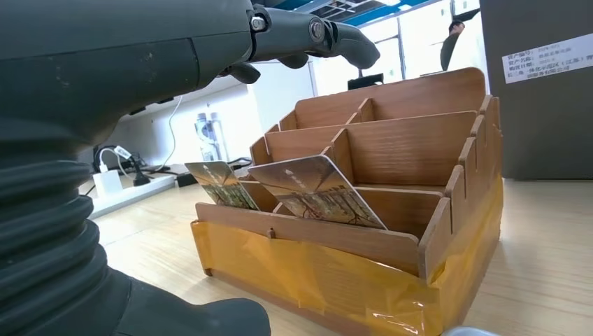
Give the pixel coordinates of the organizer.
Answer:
(391, 244)

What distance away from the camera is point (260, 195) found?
8.40 inches
